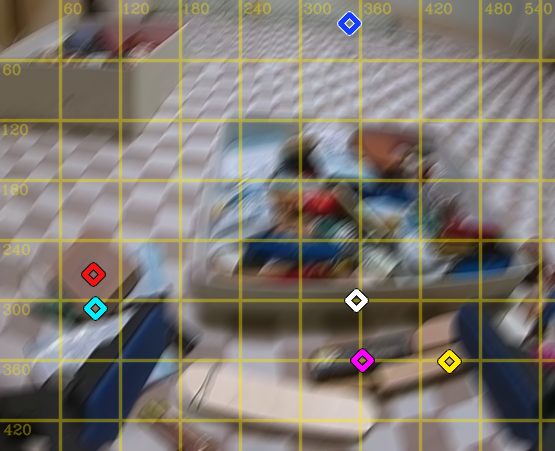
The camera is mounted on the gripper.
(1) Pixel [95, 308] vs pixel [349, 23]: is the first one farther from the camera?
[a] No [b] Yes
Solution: [a]
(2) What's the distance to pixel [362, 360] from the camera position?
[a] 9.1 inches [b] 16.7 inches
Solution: [a]
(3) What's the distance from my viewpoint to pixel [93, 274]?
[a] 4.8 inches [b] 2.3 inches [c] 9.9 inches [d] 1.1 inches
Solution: [c]
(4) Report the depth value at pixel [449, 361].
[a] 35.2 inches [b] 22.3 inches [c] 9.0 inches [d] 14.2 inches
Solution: [c]
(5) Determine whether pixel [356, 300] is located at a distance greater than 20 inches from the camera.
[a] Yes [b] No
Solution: [b]
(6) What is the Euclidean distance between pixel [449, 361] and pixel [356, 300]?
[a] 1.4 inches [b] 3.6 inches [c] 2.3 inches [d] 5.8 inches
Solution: [b]
